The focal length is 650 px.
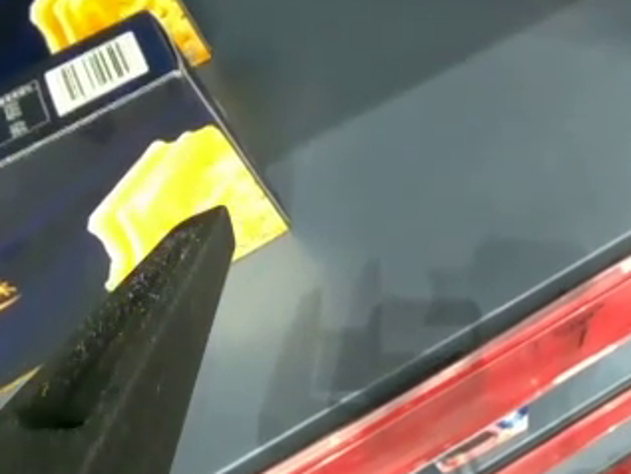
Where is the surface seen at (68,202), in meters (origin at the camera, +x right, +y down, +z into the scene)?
(-0.076, -0.011, 0.222)

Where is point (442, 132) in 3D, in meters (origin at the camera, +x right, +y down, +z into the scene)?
(0.058, -0.047, 0.290)

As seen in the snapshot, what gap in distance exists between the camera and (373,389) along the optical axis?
24.6cm

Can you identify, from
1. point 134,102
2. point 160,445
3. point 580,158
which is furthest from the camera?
point 580,158

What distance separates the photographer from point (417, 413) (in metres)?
0.246

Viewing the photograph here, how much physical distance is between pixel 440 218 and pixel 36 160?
0.148 meters

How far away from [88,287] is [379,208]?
11.7 cm

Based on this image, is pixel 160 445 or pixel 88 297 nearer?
pixel 160 445

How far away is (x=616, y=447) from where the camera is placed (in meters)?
0.915

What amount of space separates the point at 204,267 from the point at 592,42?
0.808ft

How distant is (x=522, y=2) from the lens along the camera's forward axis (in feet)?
1.025

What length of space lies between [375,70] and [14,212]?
171 millimetres

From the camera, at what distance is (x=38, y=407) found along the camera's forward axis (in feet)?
0.295

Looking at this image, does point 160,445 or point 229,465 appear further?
point 229,465

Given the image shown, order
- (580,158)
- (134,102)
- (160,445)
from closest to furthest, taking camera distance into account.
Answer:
(160,445)
(134,102)
(580,158)

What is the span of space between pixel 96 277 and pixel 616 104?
0.226m

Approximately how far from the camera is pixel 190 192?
0.786 feet

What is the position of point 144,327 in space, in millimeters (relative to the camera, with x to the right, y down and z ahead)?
(-25, 14, 103)

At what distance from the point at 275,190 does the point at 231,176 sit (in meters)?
0.058

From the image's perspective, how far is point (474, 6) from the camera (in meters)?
0.318

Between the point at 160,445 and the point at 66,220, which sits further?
the point at 66,220

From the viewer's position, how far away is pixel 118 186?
0.225 metres

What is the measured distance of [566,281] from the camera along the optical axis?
24.5 cm
